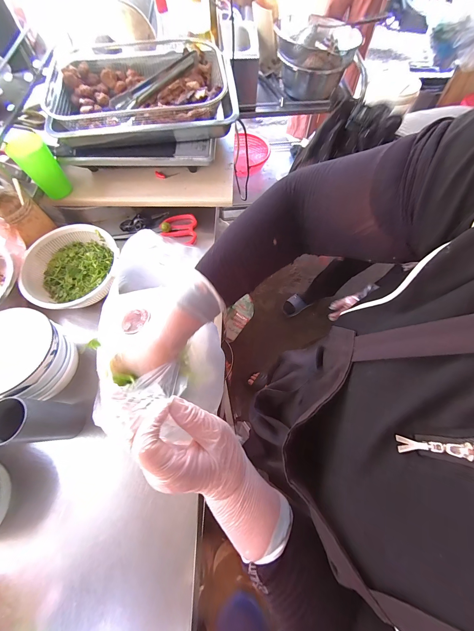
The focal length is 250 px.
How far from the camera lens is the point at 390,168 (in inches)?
7.54

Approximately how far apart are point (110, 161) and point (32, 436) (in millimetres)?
536

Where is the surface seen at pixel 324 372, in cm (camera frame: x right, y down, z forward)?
(9.0, 5.9, 25.6)

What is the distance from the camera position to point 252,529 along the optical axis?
0.759ft

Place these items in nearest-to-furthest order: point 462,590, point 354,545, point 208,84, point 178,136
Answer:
point 462,590 < point 354,545 < point 178,136 < point 208,84

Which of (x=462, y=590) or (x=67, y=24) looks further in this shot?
(x=67, y=24)

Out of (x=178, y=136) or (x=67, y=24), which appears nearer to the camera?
(x=178, y=136)

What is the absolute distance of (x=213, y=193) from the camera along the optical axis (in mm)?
577

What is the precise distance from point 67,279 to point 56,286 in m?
0.03

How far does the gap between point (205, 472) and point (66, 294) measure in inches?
19.62

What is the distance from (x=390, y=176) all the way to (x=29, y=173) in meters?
0.66

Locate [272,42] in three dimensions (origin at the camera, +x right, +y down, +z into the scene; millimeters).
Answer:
(128, -984, 894)

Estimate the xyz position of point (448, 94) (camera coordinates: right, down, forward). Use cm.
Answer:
(145.0, -151.9, 170.4)

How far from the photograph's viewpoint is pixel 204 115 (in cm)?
50.5

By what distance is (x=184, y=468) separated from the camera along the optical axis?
20.0cm

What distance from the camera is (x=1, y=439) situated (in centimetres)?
32.7

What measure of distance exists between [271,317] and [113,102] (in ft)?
3.38

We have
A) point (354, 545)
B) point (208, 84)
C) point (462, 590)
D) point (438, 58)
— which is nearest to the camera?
point (462, 590)

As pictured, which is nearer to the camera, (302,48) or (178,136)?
(178,136)

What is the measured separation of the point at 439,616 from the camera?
0.13 m

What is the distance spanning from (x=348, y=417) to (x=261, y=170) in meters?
1.48

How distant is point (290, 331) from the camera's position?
130.5cm

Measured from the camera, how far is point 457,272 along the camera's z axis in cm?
15.9
